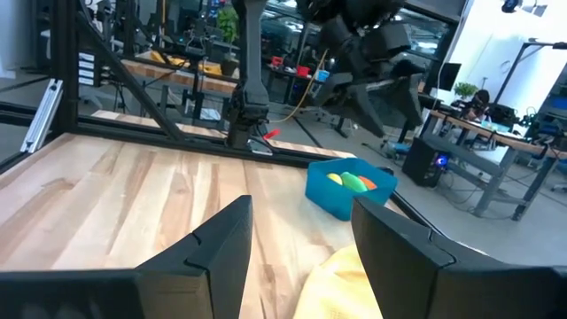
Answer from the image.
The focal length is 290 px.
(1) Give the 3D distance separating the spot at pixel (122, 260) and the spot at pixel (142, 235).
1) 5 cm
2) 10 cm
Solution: 1)
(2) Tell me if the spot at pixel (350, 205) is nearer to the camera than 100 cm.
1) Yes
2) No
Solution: 1)
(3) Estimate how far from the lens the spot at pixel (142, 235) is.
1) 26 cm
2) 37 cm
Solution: 2)
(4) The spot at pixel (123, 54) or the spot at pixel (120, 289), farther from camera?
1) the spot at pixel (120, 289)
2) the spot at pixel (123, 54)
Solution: 2)
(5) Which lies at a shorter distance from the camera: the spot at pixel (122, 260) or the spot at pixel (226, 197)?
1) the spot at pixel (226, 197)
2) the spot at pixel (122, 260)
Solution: 2)
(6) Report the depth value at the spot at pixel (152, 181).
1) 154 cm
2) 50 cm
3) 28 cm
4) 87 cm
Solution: 2)
